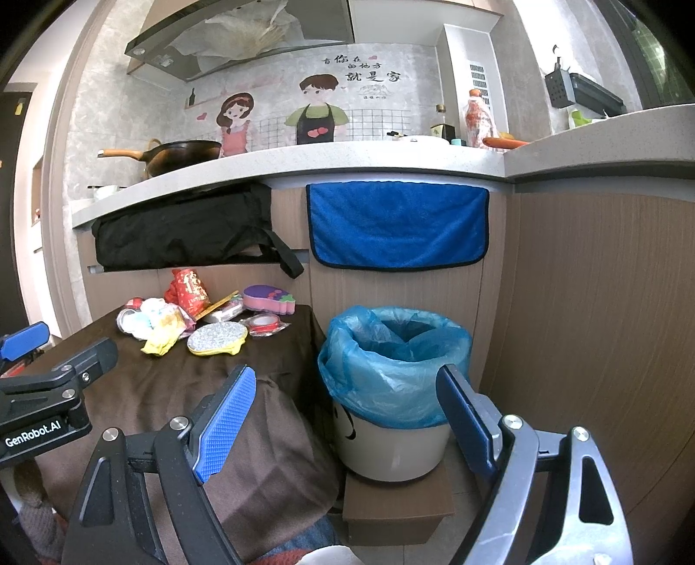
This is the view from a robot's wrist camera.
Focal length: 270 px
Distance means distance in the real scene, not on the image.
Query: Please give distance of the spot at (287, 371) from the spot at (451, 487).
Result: approximately 15.3 inches
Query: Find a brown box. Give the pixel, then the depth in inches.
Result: (395, 504), 14.5 inches
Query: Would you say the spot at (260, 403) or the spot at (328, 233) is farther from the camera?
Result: the spot at (328, 233)
